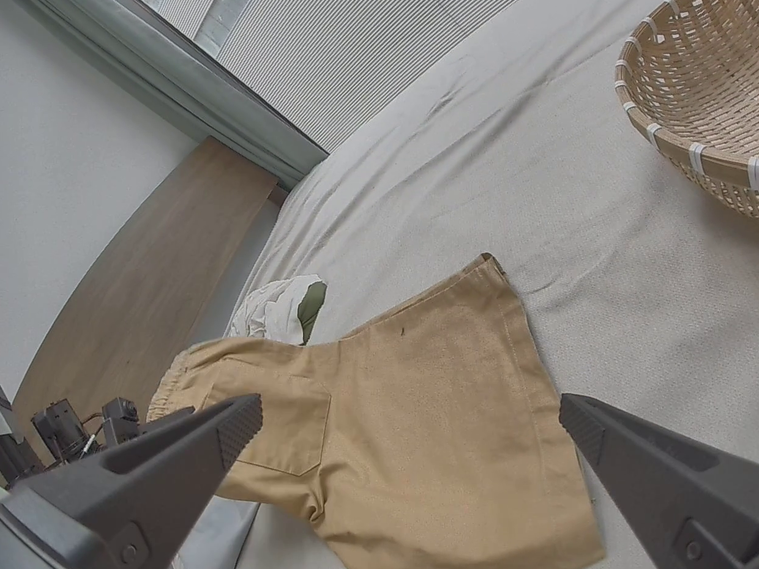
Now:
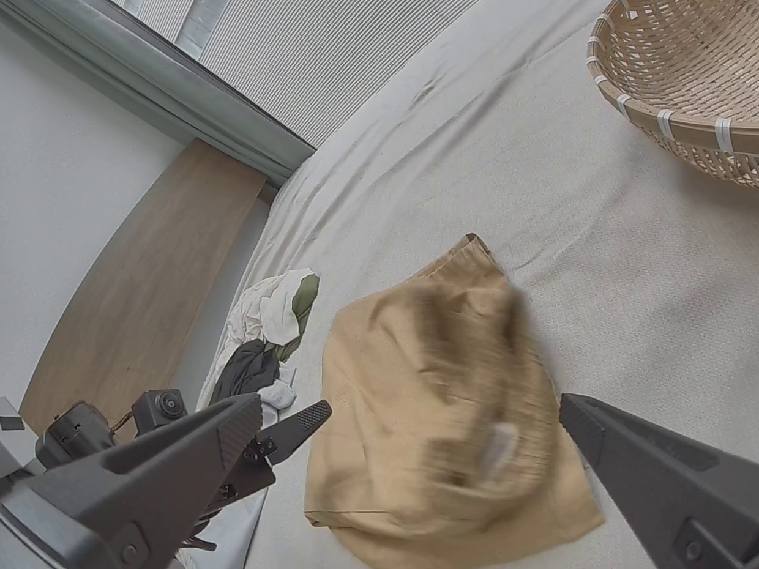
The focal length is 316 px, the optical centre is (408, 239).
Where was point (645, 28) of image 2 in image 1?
[671, 53]
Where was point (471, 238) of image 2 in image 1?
[486, 257]
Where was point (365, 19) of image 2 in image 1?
[384, 27]
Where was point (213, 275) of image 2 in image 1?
[219, 274]
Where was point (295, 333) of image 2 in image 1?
[299, 340]
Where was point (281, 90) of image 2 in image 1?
[297, 93]
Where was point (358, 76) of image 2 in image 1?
[375, 83]
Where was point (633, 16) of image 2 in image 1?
[660, 40]
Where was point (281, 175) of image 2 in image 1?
[293, 178]
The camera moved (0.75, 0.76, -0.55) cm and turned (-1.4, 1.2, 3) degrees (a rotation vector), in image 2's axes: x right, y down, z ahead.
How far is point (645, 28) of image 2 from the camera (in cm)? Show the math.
Same point in image 1: (671, 53)
Lens distortion: too large to triangulate
Depth ≈ 20.4 cm
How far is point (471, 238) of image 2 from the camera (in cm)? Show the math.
Same point in image 1: (486, 257)
Lens distortion: small
With the camera's turn undone = (486, 257) rotated by (1.4, -1.2, -3) degrees = (480, 245)
Parallax in x = 480 - 471 = 9 px, too small to triangulate
Depth ≈ 29.1 cm
